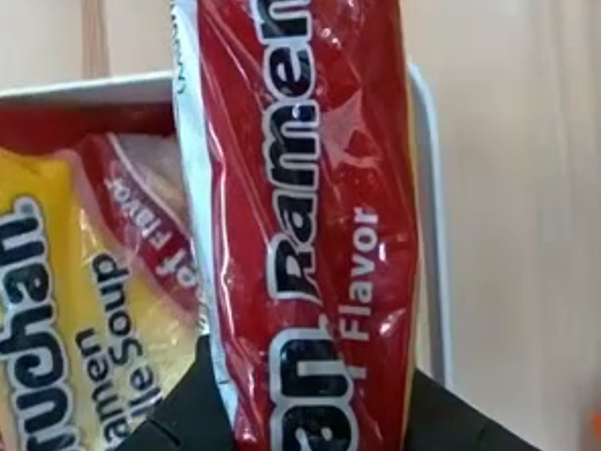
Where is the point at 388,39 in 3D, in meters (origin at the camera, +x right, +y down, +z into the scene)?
(0.009, -0.020, 0.071)

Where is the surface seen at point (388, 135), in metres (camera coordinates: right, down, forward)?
(0.009, -0.009, 0.070)

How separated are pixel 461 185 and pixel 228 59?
0.154m

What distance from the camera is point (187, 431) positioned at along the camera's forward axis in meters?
0.070

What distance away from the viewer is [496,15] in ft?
0.689

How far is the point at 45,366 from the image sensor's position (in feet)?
0.451

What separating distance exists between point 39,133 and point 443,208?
0.406 feet

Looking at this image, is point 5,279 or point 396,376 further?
point 5,279

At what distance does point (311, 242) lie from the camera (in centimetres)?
6.7

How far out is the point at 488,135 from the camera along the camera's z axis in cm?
21.1

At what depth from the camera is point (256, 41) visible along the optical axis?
0.070 metres

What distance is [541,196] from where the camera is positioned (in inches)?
8.27

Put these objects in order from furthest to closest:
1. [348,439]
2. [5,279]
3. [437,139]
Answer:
[437,139]
[5,279]
[348,439]

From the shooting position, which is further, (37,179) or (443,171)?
(443,171)

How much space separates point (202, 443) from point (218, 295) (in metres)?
0.016

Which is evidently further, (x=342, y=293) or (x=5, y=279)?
(x=5, y=279)

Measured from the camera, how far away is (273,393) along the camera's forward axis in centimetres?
6.4

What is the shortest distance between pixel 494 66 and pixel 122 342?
0.461 ft

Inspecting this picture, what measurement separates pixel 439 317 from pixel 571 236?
0.155 feet

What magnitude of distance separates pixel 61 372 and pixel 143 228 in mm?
37

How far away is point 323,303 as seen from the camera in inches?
2.60

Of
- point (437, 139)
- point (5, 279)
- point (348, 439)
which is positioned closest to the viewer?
point (348, 439)

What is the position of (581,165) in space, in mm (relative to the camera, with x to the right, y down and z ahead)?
(86, -18, 209)
